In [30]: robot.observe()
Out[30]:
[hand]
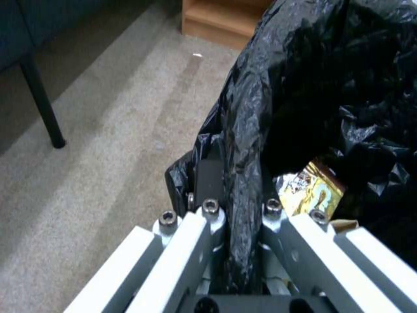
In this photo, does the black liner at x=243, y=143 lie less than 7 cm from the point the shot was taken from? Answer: Nope
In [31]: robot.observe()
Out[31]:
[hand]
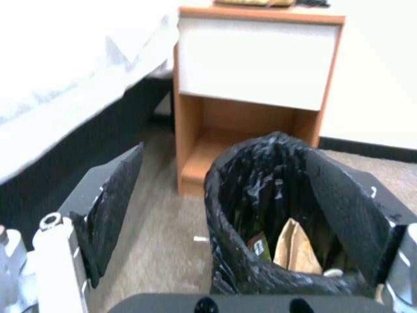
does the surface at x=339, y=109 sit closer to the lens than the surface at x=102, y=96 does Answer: Nope
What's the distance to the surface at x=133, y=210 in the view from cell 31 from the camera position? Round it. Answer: About 68 cm
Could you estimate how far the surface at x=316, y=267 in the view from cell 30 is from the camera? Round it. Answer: About 7 cm
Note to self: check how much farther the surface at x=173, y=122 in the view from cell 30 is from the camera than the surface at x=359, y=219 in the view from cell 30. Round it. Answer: About 38 cm
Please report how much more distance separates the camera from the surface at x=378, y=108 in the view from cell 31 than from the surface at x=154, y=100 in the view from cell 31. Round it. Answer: About 18 cm
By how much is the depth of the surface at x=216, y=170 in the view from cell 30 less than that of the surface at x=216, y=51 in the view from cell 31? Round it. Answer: 40 cm
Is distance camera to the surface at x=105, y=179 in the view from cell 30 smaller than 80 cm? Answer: Yep
